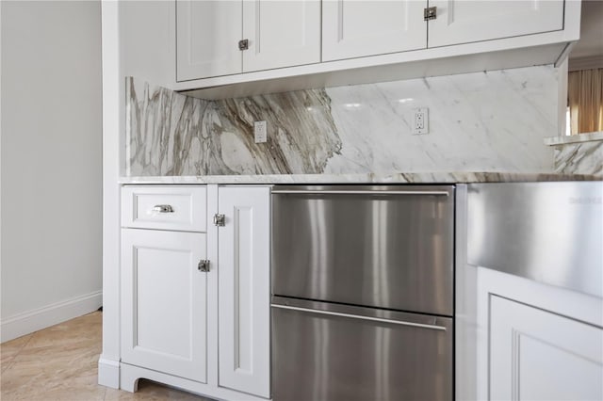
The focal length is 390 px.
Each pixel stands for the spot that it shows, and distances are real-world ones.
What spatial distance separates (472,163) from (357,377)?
3.42 feet

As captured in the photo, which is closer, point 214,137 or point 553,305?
point 553,305

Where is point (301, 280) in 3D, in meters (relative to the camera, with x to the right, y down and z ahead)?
(0.00, 0.27, 1.32)

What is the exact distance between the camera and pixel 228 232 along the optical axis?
1.47 metres

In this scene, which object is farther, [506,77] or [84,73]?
[84,73]

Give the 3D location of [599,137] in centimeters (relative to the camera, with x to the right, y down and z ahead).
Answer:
(105, -22, 139)

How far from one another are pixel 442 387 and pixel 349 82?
1360 millimetres

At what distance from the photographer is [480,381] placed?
925mm

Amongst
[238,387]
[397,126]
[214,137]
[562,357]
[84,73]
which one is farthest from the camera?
[84,73]

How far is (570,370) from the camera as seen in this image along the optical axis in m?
0.69

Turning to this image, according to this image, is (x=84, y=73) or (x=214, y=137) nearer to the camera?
(x=214, y=137)

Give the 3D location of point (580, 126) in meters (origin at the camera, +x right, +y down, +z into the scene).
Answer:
(3.48, -0.92, 4.91)

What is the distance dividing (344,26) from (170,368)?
1578 mm

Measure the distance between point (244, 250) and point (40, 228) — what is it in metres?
1.81

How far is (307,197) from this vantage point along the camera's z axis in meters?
1.30

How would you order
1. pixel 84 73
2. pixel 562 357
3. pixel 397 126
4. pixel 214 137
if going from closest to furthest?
pixel 562 357
pixel 397 126
pixel 214 137
pixel 84 73

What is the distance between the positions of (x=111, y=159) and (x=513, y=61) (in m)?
1.74

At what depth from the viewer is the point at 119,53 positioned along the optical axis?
68.7 inches

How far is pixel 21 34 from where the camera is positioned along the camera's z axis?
7.81 ft

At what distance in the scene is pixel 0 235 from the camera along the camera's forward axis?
228 cm

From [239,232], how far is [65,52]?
2.14 m

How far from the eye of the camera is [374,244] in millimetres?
1197

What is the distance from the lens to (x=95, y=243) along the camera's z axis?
9.54 ft
